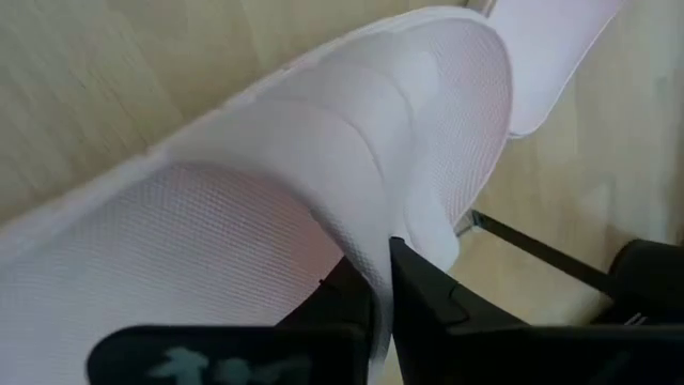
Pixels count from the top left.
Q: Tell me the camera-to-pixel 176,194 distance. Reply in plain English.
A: Around 12.2 cm.
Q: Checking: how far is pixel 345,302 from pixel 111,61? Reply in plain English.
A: Somewhere around 12.6 cm.
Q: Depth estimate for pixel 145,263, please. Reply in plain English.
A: Looks like 12.9 cm.
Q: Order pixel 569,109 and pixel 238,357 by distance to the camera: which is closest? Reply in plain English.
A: Pixel 238,357 is closest.
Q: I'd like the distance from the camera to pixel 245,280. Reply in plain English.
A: Depth: 14.1 cm.
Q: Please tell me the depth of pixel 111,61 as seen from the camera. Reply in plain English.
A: Depth: 12.5 cm.
